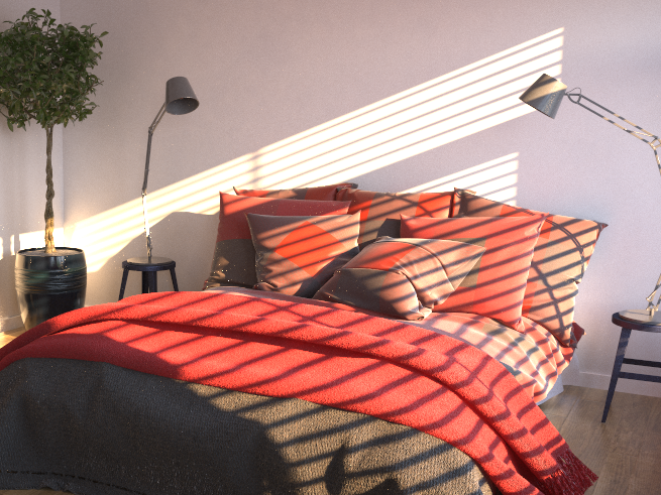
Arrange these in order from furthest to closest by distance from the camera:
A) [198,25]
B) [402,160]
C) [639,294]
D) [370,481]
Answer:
[198,25] > [402,160] > [639,294] > [370,481]

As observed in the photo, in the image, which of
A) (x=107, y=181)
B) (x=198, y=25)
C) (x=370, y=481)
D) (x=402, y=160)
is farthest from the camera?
(x=107, y=181)

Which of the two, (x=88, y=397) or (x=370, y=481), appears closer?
(x=370, y=481)

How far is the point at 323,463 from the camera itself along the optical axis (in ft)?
9.44

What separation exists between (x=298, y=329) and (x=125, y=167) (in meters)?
3.02

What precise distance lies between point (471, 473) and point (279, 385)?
70 cm

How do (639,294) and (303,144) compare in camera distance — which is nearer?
(639,294)

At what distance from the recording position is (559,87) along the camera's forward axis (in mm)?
4161

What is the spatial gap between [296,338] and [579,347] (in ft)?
7.07

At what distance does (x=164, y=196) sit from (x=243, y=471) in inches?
121

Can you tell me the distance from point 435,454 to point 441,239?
1.79m

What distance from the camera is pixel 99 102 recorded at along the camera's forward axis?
19.3ft

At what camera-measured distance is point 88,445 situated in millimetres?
3224

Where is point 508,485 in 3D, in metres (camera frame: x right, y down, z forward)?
(0.54, 0.73, 2.78)

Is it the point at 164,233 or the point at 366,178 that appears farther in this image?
the point at 164,233

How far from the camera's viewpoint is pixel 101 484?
3.24 metres

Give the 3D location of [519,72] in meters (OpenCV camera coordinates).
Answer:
(0.99, -0.92, 4.78)

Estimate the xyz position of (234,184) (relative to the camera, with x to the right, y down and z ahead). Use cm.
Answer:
(-60, -39, 554)

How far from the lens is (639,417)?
14.3 ft

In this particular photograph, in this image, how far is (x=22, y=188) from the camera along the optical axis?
571cm

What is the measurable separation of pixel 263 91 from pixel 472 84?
1.27 metres

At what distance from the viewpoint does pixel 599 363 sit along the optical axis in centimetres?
480

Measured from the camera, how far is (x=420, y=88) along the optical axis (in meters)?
5.00
